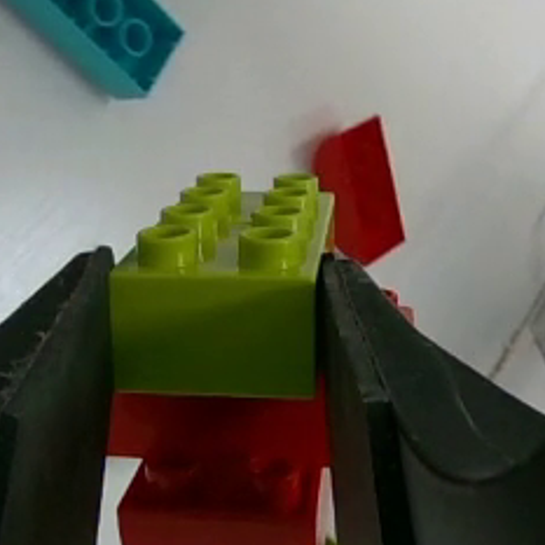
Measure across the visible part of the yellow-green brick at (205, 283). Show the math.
Real size ~ 3.0 cm
Edges: (111, 281), (314, 287)
Size in pixels = sqrt((314 - 111)**2 + (287 - 281)**2) = 203 px
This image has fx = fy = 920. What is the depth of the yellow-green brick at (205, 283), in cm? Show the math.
Depth = focal length * real size / size in pixels = 920 * 3.0 / 203 = 13.6 cm
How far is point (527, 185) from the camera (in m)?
0.56
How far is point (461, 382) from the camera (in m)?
0.09
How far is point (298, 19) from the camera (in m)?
0.42
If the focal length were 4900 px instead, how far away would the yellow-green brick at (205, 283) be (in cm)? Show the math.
Depth = focal length * real size / size in pixels = 4900 * 3.0 / 203 = 72.4 cm
